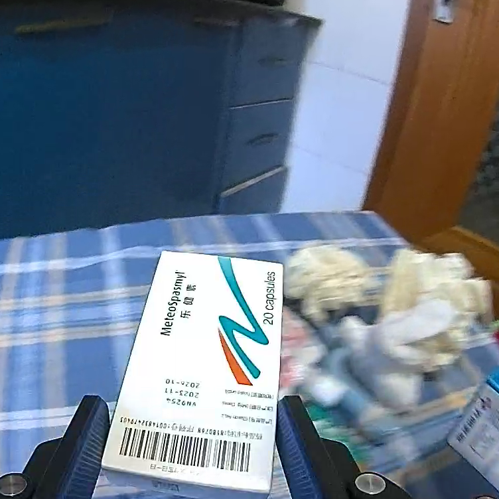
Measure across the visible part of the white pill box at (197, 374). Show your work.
Physical size ≈ 4.7 cm
Opposite edges: (128, 367), (277, 384)
Size in the image = √((277 - 128)² + (384 - 367)²) = 150 px
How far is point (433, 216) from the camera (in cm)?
101.1
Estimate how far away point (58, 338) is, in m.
0.27
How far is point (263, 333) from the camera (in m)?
0.14
